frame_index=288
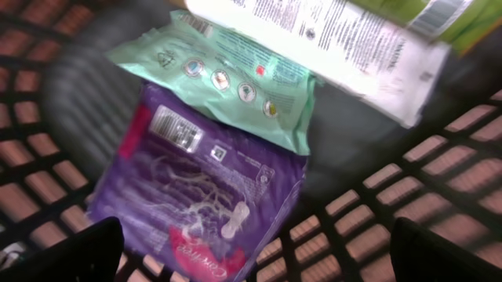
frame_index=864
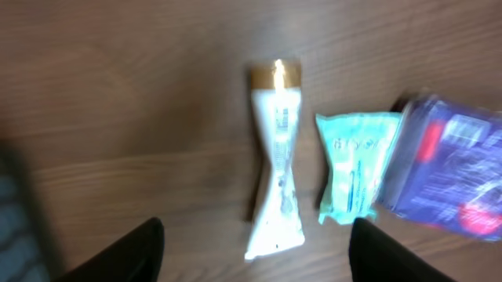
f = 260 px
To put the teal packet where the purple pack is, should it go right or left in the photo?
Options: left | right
right
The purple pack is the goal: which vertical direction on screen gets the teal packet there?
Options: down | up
down
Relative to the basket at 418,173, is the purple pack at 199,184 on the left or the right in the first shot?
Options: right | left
left
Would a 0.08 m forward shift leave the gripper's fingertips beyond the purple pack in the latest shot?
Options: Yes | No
No
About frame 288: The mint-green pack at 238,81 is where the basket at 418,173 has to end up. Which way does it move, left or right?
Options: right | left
left
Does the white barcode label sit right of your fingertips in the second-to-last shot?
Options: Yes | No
No
